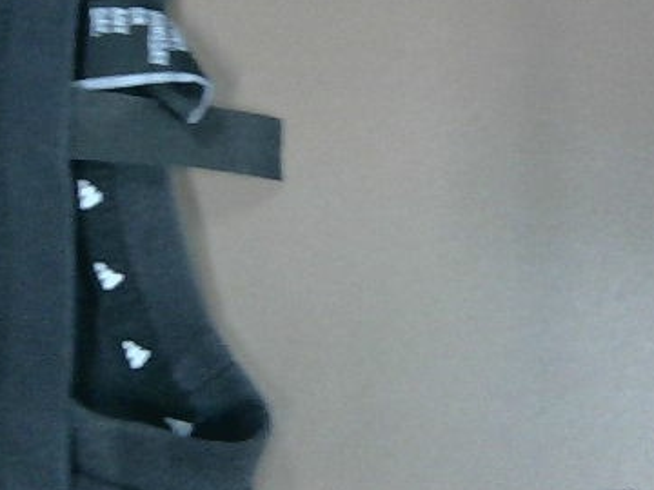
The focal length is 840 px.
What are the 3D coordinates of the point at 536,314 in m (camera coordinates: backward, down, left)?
(-0.222, 0.018, -0.054)

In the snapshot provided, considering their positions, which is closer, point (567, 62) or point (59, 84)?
point (59, 84)

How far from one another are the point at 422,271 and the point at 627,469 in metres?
0.07

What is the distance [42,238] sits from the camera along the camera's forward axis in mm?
194

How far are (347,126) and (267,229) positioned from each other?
33mm

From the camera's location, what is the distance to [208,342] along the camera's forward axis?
0.662ft

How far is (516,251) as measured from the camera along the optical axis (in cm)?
22.2

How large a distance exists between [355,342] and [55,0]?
0.366 ft

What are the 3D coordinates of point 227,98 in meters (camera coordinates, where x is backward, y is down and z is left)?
(-0.206, -0.036, 0.025)

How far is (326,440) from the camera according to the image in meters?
0.21

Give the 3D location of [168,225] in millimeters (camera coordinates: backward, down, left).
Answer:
(-203, -5, 39)

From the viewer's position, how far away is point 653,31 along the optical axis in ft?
0.78

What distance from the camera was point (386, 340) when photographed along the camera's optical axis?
212mm

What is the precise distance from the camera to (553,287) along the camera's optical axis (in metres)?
0.22

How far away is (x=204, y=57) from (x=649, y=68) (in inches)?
4.87

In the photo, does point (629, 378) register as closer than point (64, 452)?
No

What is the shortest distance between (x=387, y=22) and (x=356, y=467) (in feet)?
0.37

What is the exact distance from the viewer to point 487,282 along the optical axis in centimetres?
21.9

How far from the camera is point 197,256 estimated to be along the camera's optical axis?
203 mm

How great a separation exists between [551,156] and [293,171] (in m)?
0.07
